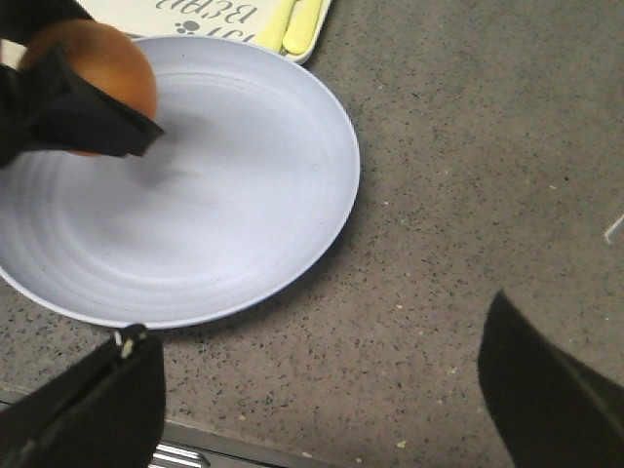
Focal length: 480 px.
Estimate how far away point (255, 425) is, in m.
0.235
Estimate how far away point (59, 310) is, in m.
0.229
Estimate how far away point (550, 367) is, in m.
0.087
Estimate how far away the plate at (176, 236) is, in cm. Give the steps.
Real size: about 21.5 cm
Edges: (58, 312), (308, 72)
Apparent size = sqrt((308 - 58)^2 + (312 - 72)^2) = 347 px
Depth = focal length * real size / apparent size = 480 * 21.5 / 347 = 29.7 cm
